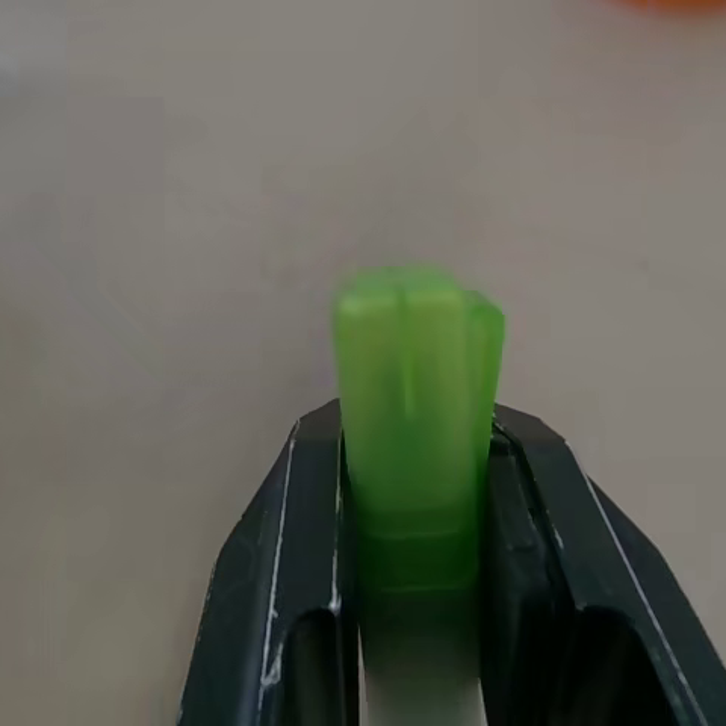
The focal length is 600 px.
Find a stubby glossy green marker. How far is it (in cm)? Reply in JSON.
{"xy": [419, 339], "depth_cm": 6.3}
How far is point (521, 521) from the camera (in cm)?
6.4
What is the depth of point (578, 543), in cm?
6.0
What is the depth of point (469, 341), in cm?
6.4
